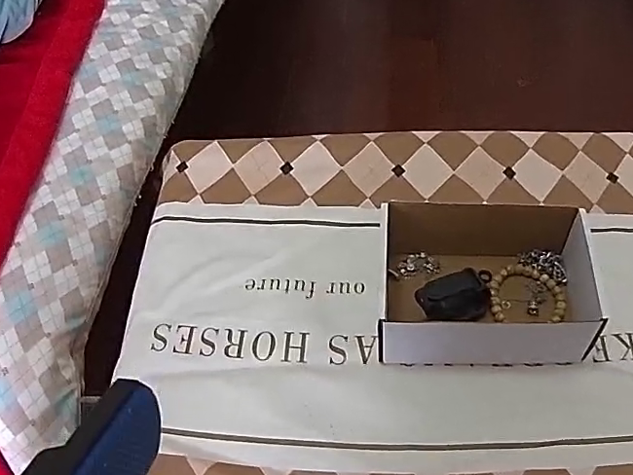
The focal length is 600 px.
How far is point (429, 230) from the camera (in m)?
0.54
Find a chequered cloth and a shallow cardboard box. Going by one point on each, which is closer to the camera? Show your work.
Chequered cloth: at (161, 7), depth ≈ 84.3 cm
Shallow cardboard box: at (464, 236), depth ≈ 54.9 cm
Comparison: 54.9 < 84.3
Closer to the camera: shallow cardboard box
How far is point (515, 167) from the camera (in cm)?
64.8
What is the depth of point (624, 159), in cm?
66.5
